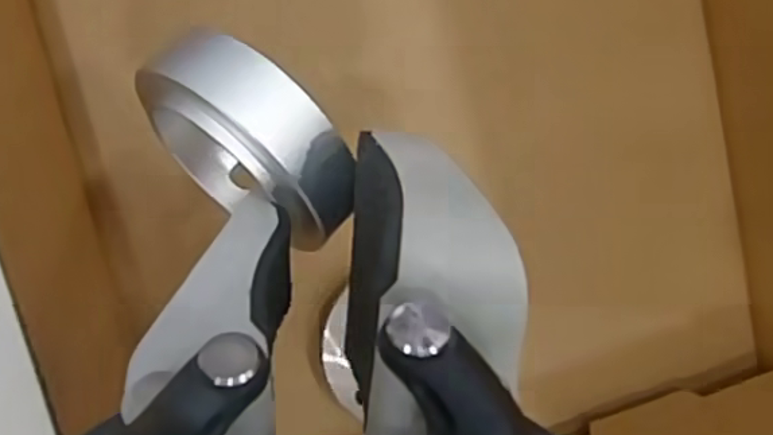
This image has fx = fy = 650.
1. How long is the round metal flange @ column 239, row 125 please? [cm]
Somewhere around 4.4 centimeters.
2. What is the distance between the camera and the round metal flange @ column 239, row 125? [cm]
Close to 10.9 centimeters.
